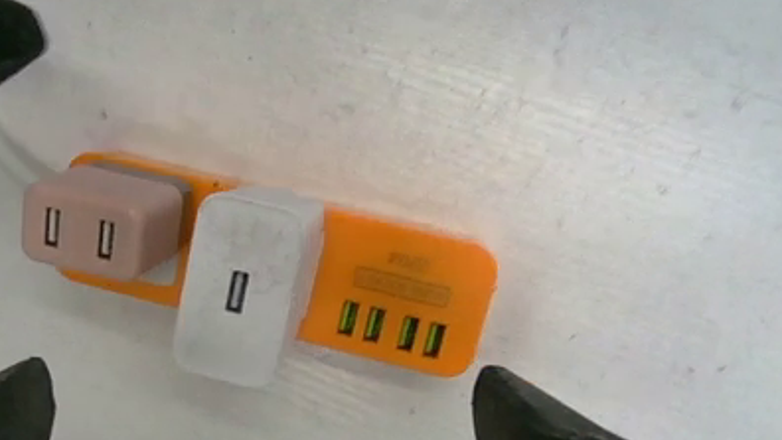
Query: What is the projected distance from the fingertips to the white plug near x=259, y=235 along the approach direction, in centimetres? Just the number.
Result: 7.0
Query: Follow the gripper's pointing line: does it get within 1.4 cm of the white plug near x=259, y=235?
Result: No
